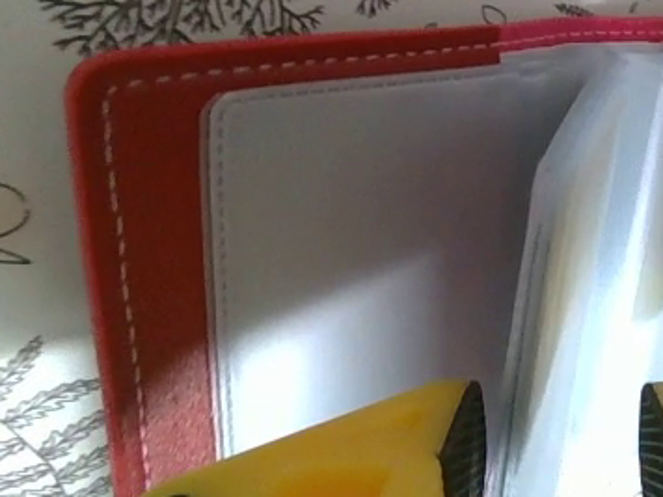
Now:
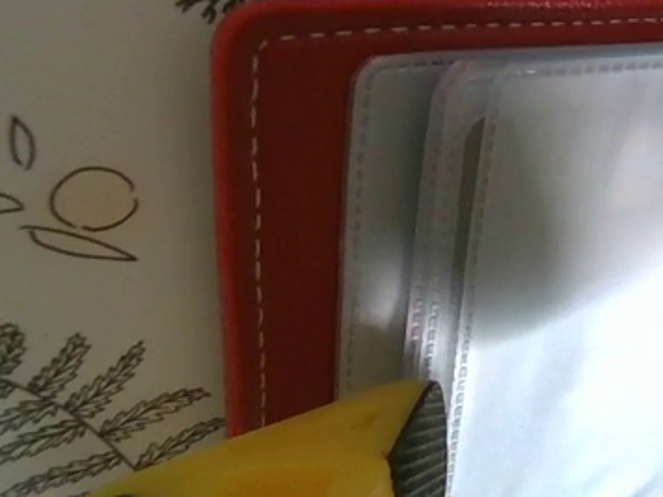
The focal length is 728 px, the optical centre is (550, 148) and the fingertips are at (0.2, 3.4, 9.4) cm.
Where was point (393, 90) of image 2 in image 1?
[245, 120]
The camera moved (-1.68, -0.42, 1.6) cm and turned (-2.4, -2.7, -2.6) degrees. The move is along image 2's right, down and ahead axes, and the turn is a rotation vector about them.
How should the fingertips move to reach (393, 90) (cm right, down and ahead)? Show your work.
Match in image 1: (245, 120)
Lens distortion: small
Corrected for the turn = (245, 120) rotated by (2.4, 2.7, 2.6) degrees = (286, 77)
Parallax in x = 286 − 393 = -107 px
Pixels from centre = 286 − 550 = -264 px
Depth = (focal length × move right − pixels from centre × move ahead) / parallax = (728 × (-1.68) − (-264) × 1.6) / (-107) = (-1223.04 − (-422.4)) / (-107) = -800.64 / (-107) = 7.5 cm
Right of the camera = (x − centre x) × depth / focal length = (393 − 550) × 7.5 / 728 = -1.6 cm
Down from the camera = (y − centre y) × depth / focal length = (90 − 148) × 7.5 / 728 = -0.6 cm
Offset = (right, down, depth) − fingertips = (-1.6, -0.6, 7.5) − (0.2, 3.4, 9.4) = (-1.8, -4.0, -1.9) cm
Would closing now pinch that exact spot? no
